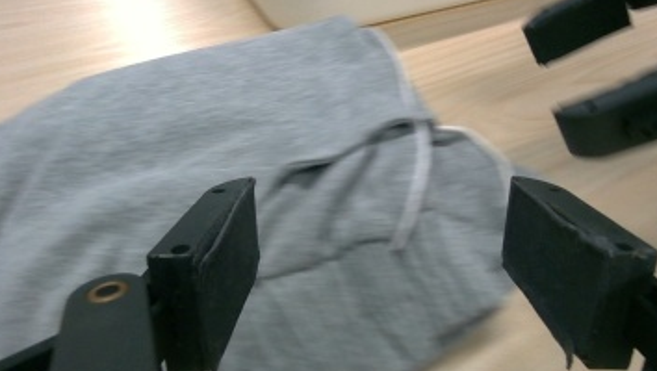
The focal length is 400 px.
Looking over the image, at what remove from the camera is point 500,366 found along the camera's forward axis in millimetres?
149

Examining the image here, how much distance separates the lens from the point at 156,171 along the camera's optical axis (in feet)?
0.554

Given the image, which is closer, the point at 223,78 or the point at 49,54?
the point at 223,78

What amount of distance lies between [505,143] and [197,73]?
17.0 centimetres

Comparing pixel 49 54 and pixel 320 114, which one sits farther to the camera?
pixel 49 54

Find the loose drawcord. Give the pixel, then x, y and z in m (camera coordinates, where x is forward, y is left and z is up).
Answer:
(416,182), at (0.159, -0.035, 0.001)

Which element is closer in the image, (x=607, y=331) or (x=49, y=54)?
(x=607, y=331)

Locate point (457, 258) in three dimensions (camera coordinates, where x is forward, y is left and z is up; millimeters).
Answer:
(147, -48, -27)

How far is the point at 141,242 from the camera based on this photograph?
0.148 metres

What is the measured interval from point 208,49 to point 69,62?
11.7 cm

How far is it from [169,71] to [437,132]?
134 mm

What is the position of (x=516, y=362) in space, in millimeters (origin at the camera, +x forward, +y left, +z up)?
(150, -71, -67)

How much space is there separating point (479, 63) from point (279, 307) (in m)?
0.227

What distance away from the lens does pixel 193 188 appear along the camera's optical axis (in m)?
0.162

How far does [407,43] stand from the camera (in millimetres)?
288

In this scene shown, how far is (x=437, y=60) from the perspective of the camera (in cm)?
27.5

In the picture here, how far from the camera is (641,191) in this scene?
20.3cm

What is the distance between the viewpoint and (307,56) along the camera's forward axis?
0.684 ft
